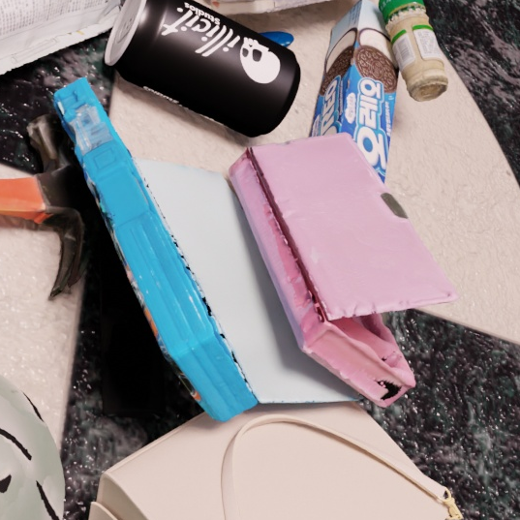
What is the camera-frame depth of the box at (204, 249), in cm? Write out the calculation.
Edges: (81, 78), (278, 403)
True size parallel to the image plane ≈ 25.4 cm
Size in the image = √((278 − 81)² + (403 − 78)²) = 380 px
Focal length ≈ 890 px
Distance = focal length × true size / size in the image = 890 × 25.4 / 380 = 59.5 cm
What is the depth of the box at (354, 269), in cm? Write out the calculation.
Edges: (257, 146), (411, 389)
True size parallel to the image plane ≈ 20.1 cm
Size in the image = √((411 − 257)² + (389 − 146)²) = 288 px
Distance = focal length × true size / size in the image = 890 × 20.1 / 288 = 62.1 cm
